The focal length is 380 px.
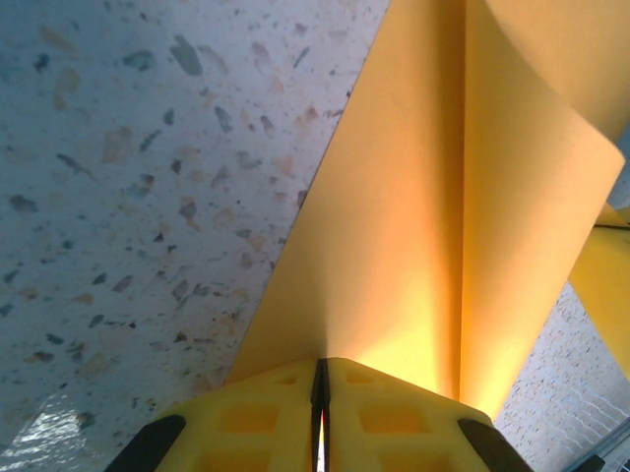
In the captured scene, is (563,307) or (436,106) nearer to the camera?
(436,106)

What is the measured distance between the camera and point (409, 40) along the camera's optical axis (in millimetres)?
68

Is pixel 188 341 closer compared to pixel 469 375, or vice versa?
pixel 188 341

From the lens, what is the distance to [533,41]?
84mm

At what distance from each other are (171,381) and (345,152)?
53 mm

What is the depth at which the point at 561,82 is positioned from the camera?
0.096 meters

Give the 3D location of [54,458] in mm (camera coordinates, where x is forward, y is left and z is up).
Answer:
(64, 44, -38)

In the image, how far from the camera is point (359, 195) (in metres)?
0.076

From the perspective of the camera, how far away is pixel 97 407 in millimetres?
65

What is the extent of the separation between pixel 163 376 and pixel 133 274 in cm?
2.2

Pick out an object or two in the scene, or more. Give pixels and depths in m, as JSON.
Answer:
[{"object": "sheet", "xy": [413, 217], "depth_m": 0.087}]

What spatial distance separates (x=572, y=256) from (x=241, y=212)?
0.301 feet

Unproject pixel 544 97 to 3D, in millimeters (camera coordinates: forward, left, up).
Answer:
(90, -54, 33)

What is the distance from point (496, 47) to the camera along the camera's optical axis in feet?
0.254

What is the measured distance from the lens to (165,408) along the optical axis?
0.073 meters

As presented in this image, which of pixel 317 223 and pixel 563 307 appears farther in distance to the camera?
pixel 563 307

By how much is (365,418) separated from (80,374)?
0.048 metres

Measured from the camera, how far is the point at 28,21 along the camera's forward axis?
0.135 ft
